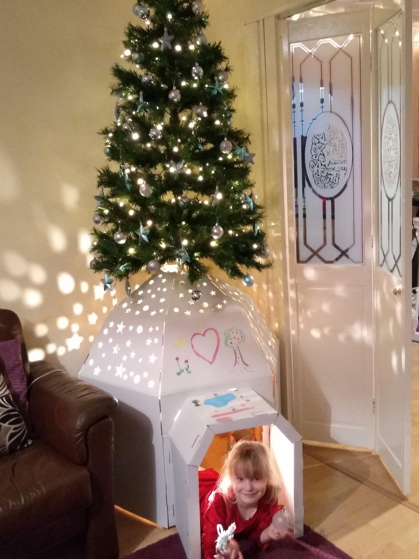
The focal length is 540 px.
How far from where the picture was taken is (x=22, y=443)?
223cm

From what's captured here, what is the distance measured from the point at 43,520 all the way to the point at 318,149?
2106 mm

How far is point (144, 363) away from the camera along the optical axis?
235 cm

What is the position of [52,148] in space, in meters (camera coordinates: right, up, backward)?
(-0.80, 0.66, -2.73)

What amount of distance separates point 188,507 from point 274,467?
18.4 inches

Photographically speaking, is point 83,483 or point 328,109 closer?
point 83,483

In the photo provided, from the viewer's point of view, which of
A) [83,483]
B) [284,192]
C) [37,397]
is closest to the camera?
[83,483]

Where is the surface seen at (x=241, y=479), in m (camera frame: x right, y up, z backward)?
(0.12, -0.76, -2.07)

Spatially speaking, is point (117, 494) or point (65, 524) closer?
point (65, 524)

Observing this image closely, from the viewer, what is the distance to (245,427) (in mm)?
2095

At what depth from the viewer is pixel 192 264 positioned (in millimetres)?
2338

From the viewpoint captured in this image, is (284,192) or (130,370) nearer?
(130,370)

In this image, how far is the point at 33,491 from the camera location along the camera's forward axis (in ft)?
6.28

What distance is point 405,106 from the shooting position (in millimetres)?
2217

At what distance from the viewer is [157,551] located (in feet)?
7.19

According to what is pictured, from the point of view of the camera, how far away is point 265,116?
2800mm

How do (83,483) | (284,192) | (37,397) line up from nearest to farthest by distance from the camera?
(83,483) → (37,397) → (284,192)

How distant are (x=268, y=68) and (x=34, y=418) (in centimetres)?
203

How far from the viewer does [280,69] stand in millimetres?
2693

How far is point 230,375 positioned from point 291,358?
67 cm

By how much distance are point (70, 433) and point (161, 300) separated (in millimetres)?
709

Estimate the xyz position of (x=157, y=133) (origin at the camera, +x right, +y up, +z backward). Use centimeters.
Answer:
(-21, 60, -220)

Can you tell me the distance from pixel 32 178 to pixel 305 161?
140 cm
